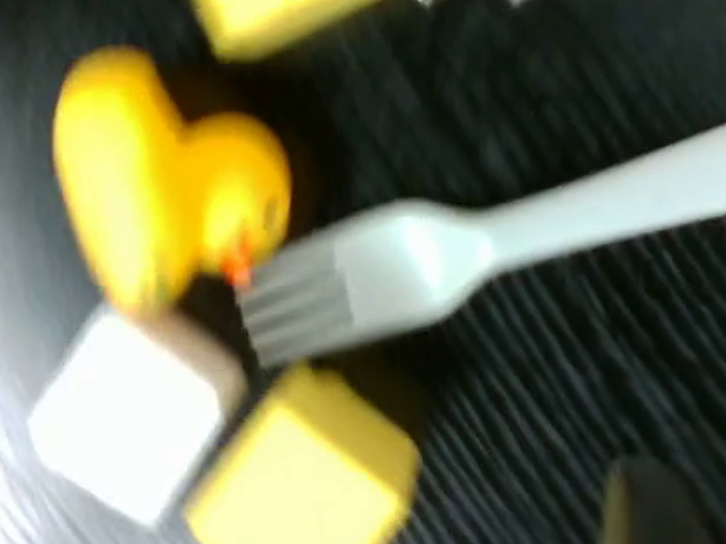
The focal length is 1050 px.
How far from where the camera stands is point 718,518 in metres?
0.258

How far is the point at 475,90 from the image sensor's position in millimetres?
243

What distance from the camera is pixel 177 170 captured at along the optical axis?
22.7 cm

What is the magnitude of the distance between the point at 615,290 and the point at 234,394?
9.5 cm

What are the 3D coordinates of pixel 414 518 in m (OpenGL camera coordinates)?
(0.013, -0.062, -0.267)

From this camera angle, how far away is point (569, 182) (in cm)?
24.4

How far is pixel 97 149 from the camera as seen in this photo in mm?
224

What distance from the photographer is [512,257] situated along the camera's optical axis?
248 millimetres

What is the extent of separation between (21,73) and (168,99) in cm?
3.7

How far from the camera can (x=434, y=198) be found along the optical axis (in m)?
0.249

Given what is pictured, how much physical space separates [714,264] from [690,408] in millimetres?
36

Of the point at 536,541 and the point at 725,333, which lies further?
the point at 725,333

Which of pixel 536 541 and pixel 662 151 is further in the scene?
pixel 662 151

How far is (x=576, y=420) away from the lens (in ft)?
0.847

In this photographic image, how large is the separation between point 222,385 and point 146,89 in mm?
72

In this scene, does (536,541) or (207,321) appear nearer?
(536,541)

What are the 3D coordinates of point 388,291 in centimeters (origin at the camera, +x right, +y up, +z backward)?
(0.6, -0.5, -25.4)

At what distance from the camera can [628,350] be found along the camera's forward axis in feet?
0.830

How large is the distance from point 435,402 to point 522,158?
0.211ft

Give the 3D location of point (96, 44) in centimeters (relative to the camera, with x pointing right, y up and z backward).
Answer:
(-6.4, 5.4, -25.3)

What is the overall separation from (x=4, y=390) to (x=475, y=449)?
0.121 meters
